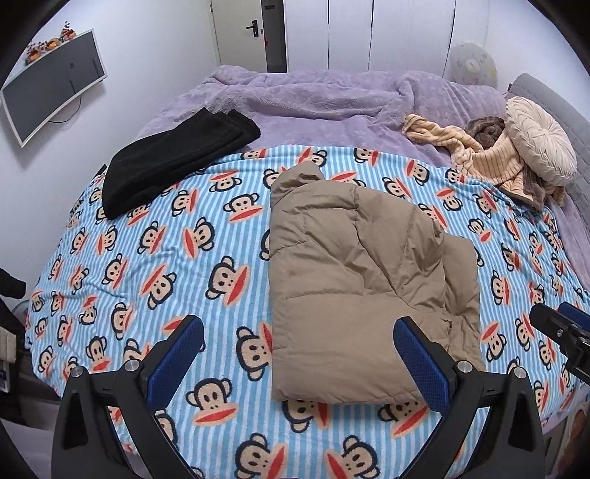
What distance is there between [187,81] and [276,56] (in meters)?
0.89

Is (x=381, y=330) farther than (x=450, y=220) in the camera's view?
No

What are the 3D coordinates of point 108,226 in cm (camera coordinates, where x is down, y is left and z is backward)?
(-6.5, 48.1, -43.0)

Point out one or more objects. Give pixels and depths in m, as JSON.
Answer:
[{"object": "tan puffer jacket", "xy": [354, 280], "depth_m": 0.260}, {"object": "monkey-print blanket", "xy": [155, 235], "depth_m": 0.416}, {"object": "purple bedspread", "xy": [332, 100], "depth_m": 0.651}, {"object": "folded black garment", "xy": [173, 162], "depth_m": 0.476}]

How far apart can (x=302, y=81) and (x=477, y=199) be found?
899 millimetres

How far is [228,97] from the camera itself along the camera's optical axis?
2.086 feet

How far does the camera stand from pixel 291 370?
22.0 cm

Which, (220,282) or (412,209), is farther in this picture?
(220,282)

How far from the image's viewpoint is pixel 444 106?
60.0 centimetres

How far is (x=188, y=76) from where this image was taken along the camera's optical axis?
1544 mm

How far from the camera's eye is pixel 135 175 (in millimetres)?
434

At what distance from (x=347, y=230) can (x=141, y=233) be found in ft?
1.41

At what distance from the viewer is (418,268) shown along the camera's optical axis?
0.26 metres

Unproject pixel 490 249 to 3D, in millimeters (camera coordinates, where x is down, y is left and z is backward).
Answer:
(-7, -464, -399)

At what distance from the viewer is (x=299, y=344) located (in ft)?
0.75

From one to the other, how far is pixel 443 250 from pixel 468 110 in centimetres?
81.1

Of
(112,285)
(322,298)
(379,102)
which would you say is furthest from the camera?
(379,102)

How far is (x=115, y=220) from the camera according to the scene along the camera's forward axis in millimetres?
443
